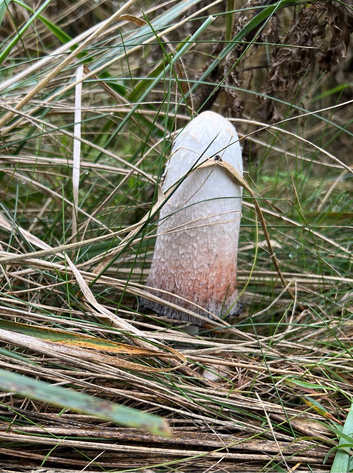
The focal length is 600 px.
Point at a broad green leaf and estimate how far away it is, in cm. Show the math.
Pixel: (307, 384)
Endpoints: (285, 380), (335, 389)
Size in pixels = sqrt((335 - 285)^2 + (389 - 380)^2) = 51 px
True size ≈ 2.7 cm
Depth = focal length * true size / size in pixels = 600 * 2.7 / 51 = 31.8 cm
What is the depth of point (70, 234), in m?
0.403
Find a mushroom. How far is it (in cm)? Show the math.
Pixel: (199, 224)
Endpoints: (189, 323), (208, 111)
Size in pixels = sqrt((208 - 189)^2 + (323 - 111)^2) = 213 px
True size ≈ 12.3 cm
Depth = focal length * true size / size in pixels = 600 * 12.3 / 213 = 34.6 cm
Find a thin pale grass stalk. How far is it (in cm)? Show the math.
Pixel: (76, 149)
Endpoints: (73, 234), (79, 66)
Size in pixels = sqrt((79 - 73)^2 + (234 - 66)^2) = 168 px
True size ≈ 10.3 cm
Depth = focal length * true size / size in pixels = 600 * 10.3 / 168 = 36.8 cm
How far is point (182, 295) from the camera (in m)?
0.350
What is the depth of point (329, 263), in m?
0.404
